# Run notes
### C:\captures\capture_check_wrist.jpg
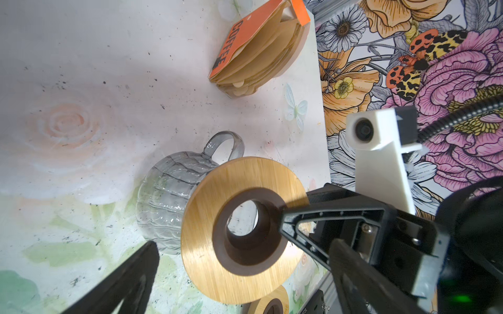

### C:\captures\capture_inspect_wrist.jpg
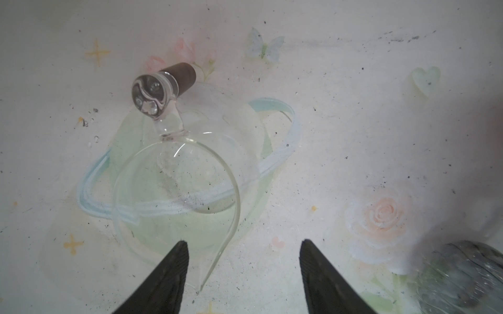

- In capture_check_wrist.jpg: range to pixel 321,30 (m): 0.606
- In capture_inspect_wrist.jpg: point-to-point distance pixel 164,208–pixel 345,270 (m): 0.235
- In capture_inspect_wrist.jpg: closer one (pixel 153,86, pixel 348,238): pixel 153,86
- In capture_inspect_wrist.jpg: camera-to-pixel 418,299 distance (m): 0.220
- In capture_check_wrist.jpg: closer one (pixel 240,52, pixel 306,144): pixel 240,52
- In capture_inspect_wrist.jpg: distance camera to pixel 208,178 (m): 0.213
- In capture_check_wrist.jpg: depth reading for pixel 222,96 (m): 0.285
